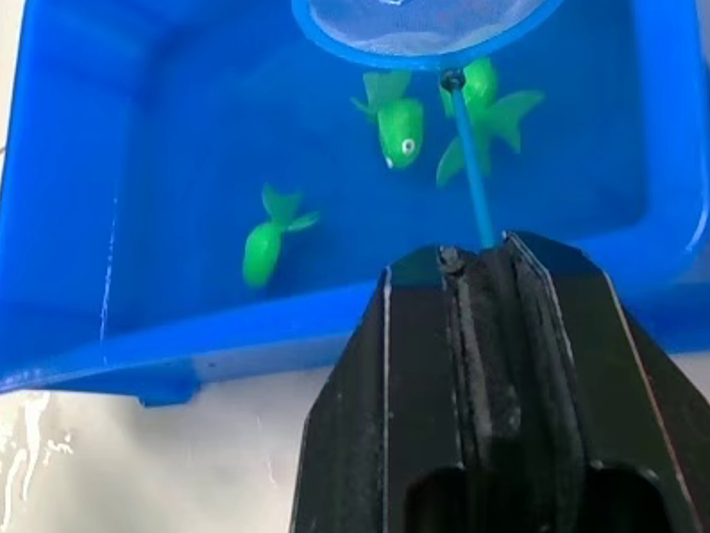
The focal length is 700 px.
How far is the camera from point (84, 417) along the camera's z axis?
1.298 ft

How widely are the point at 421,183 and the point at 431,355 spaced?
0.543ft

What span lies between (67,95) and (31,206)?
0.189 feet

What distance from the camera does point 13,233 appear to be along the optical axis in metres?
0.306

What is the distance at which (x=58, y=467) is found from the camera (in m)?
0.403

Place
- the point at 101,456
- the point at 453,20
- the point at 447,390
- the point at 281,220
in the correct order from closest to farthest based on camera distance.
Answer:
the point at 447,390
the point at 453,20
the point at 281,220
the point at 101,456

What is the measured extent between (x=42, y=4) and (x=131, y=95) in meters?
0.054

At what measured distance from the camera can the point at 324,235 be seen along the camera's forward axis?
0.254 metres

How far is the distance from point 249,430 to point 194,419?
0.042m

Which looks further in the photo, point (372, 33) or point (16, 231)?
point (16, 231)

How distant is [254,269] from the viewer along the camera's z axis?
0.888 ft

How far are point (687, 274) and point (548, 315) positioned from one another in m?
0.060

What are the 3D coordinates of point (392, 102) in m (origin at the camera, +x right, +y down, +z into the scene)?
(0.013, -0.054, 0.233)

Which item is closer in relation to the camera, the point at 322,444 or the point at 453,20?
the point at 322,444

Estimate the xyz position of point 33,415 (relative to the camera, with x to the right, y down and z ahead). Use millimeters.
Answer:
(-198, 92, 440)

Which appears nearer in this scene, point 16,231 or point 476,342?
point 476,342

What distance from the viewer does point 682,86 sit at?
0.117 metres

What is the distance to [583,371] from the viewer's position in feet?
0.197

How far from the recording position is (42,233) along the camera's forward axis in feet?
1.031

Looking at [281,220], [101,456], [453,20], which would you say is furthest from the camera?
[101,456]

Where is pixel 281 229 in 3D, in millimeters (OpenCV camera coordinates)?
(-27, -14, 268)

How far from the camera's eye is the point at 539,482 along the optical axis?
0.196ft

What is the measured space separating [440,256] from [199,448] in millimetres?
259
